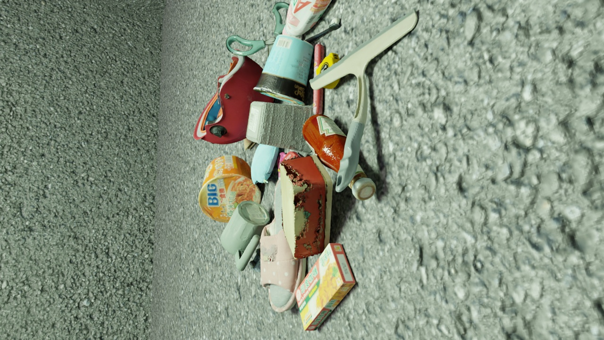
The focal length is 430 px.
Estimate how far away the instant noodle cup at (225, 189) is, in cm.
109.5
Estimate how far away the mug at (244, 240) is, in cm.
97.1
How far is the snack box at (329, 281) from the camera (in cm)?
73.6
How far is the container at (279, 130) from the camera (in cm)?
85.6
